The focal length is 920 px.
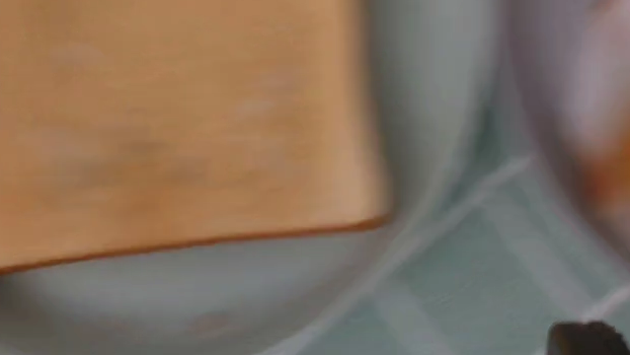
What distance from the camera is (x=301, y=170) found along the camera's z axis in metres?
0.26

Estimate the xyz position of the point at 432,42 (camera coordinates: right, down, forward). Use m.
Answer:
(0.036, -0.042, 0.283)

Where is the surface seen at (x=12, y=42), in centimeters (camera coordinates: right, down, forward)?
(-9.1, -4.1, 27.8)

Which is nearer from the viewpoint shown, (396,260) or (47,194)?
(47,194)

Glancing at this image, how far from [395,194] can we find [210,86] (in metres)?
0.06

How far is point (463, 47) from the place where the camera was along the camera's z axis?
10.90 inches

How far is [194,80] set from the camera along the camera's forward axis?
271 mm

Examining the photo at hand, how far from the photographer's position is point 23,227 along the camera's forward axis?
0.26 metres

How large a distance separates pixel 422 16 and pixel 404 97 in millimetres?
26

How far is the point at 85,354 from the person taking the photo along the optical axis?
27.1 cm

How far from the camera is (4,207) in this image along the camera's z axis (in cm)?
26.1

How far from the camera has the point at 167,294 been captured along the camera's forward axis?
0.28 meters

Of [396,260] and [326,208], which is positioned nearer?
[326,208]

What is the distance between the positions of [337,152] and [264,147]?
2.1 cm

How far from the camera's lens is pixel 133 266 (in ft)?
0.94

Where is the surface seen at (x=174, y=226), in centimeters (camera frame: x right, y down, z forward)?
(-4.0, 1.4, 26.4)

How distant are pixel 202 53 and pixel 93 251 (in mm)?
66

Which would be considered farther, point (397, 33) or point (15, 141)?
point (397, 33)

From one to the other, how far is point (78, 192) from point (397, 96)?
9.9 centimetres

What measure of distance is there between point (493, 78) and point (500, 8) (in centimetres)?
2.4

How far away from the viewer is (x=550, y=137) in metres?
0.28
